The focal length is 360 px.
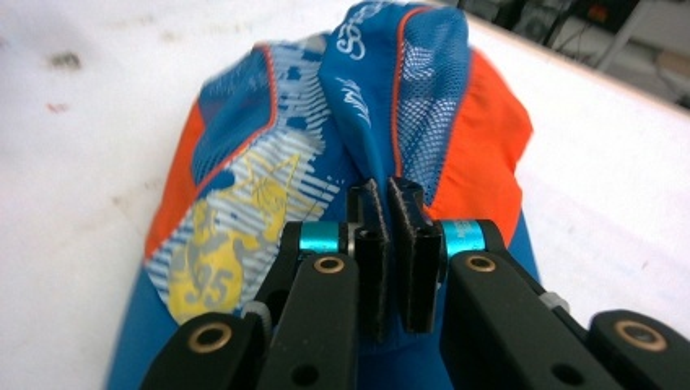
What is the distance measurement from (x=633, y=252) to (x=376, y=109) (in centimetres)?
16.8

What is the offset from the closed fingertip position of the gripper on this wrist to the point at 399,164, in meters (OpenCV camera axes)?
(0.010, -0.017, 0.011)

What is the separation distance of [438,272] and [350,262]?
0.02 metres

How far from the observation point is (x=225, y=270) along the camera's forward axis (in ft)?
0.33

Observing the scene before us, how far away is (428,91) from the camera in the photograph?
13.8 centimetres

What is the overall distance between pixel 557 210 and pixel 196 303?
19.7cm

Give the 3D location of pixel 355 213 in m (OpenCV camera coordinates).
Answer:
(0.003, 0.005, 0.097)

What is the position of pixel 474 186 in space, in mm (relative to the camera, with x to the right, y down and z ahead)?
(46, -3, 126)

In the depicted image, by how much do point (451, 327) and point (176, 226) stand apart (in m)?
0.09

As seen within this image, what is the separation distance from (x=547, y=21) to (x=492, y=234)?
65.97 inches

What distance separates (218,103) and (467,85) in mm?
107

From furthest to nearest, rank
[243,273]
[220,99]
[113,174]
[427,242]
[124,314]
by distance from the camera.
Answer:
1. [113,174]
2. [220,99]
3. [124,314]
4. [243,273]
5. [427,242]

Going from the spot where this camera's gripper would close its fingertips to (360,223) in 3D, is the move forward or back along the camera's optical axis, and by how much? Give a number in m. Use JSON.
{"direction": "back", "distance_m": 0.024}

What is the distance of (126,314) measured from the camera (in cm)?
13.6

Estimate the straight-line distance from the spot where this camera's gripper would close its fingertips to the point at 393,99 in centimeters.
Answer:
5.1

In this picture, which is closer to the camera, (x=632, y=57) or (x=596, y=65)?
(x=596, y=65)

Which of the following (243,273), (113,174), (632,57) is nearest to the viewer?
(243,273)

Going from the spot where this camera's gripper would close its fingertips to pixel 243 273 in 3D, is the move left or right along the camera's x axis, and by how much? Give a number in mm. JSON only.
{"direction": "left", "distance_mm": 37}

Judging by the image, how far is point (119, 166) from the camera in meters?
0.19

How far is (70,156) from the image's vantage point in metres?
0.19

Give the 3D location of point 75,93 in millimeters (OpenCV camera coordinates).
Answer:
(-171, -64, 222)

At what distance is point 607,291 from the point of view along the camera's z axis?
17.1 cm

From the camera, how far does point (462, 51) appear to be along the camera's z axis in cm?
14.7

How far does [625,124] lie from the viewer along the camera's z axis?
0.28 m

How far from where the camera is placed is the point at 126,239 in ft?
0.52

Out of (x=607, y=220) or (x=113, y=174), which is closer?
(x=113, y=174)

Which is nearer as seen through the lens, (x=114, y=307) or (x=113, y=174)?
(x=114, y=307)
